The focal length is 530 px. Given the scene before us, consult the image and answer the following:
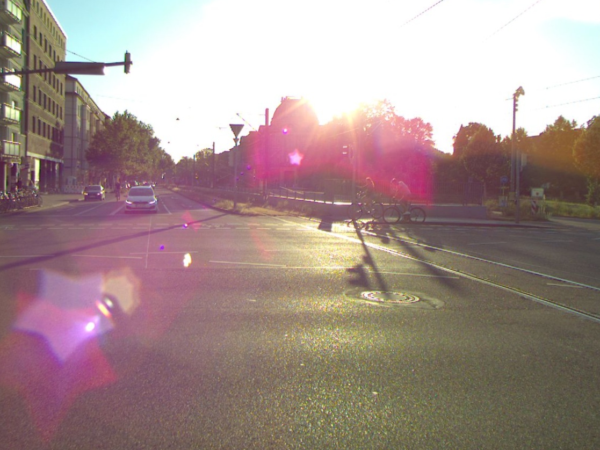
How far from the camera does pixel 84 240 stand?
41.0 feet

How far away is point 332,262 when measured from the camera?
34.4 feet

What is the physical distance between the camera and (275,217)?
947 inches

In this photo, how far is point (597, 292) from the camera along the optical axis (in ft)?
27.6

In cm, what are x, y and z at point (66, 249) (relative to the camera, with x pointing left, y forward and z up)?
(493, 1078, -53)

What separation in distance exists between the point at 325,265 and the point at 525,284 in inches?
125

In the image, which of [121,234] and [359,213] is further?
[359,213]

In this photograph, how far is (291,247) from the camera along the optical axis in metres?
12.4

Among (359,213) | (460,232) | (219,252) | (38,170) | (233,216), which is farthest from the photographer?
(38,170)

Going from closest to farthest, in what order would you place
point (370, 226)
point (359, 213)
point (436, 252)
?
point (436, 252) < point (370, 226) < point (359, 213)

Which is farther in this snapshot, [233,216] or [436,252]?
[233,216]

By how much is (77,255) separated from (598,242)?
1378 cm

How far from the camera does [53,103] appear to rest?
61.5 meters

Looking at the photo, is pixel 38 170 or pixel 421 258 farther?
pixel 38 170

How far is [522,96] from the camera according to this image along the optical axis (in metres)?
61.4

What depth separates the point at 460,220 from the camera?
75.9 ft

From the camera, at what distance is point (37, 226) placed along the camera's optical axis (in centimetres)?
1695

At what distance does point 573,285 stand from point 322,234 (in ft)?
26.9

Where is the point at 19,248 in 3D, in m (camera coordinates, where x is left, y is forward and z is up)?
(5.98, 10.72, -0.51)

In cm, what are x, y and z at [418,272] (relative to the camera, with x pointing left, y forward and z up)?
(-197, 956, -76)

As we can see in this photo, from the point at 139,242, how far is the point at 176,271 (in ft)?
14.0

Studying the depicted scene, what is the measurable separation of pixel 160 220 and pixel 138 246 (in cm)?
883

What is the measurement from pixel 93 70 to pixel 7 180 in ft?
103
